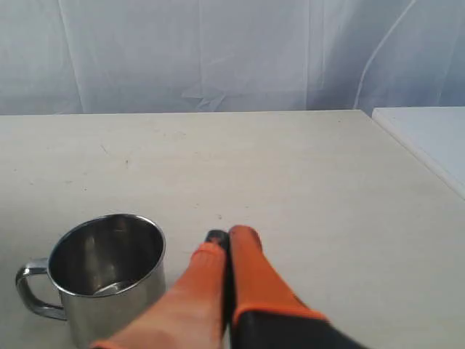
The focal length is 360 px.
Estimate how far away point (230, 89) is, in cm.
72.5
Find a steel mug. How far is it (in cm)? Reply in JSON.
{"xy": [102, 273], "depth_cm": 32.2}
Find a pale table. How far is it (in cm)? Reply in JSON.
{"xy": [306, 167], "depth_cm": 54.0}
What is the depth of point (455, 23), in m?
0.714
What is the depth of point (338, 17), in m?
0.677
